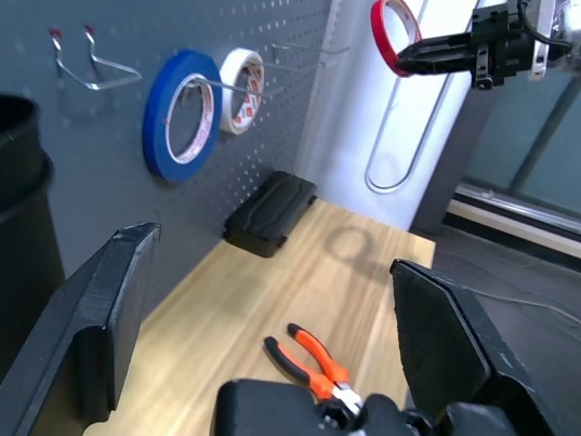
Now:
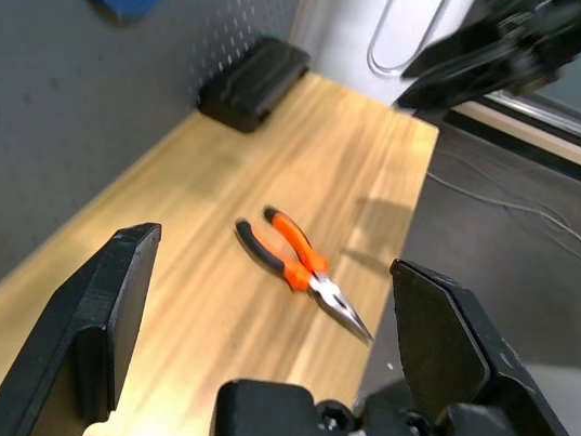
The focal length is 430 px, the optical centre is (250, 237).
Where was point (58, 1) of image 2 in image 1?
[131, 179]
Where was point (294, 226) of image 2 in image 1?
[315, 339]
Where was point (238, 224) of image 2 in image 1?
[266, 339]
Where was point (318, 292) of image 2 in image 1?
[341, 400]
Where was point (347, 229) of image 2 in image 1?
[363, 341]
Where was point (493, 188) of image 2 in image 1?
[500, 285]
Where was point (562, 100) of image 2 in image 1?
[550, 199]
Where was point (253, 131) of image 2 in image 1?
[273, 255]
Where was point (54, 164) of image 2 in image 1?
hidden
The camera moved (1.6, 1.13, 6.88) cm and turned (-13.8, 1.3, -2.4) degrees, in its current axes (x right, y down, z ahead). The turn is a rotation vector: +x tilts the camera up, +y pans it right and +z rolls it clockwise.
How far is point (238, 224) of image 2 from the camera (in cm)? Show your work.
In image 1: (266, 339)
Lens distortion: small
Without the rotation = (266, 339) rotated by (13.8, -1.3, 2.4) degrees = (254, 234)
Parallax in x = 254 − 238 = 16 px
Pixels from centre = 254 − 250 = 4 px
Depth = (focal length × move right − pixels from centre × move ahead) / parallax = (430 × 1.6 − 4 × 6.88) / 16 = (688 − 27.52) / 16 = 660.48 / 16 = 41.3 cm
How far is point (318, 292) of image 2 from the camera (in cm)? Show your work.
In image 1: (341, 400)
Lens distortion: small
Without the rotation = (341, 400) rotated by (13.8, -1.3, 2.4) degrees = (321, 292)
Parallax in x = 321 − 318 = 3 px, too small to triangulate
Estimated depth ≈ 38.2 cm
